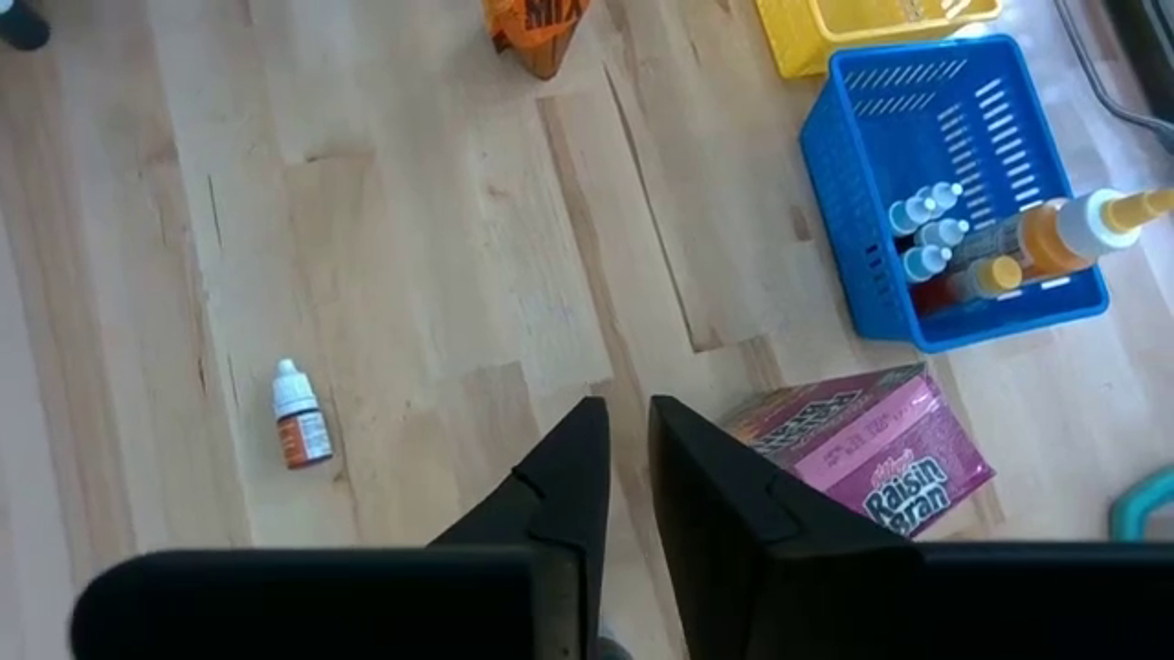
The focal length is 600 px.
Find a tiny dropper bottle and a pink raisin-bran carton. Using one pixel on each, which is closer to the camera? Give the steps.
Tiny dropper bottle: pixel (299, 413), depth ≈ 25.6 cm
Pink raisin-bran carton: pixel (883, 450), depth ≈ 18.2 cm
Depths: 18.2 < 25.6
Closer to the camera: pink raisin-bran carton
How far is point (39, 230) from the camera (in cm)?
26.8
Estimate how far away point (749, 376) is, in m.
0.311
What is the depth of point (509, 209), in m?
0.307
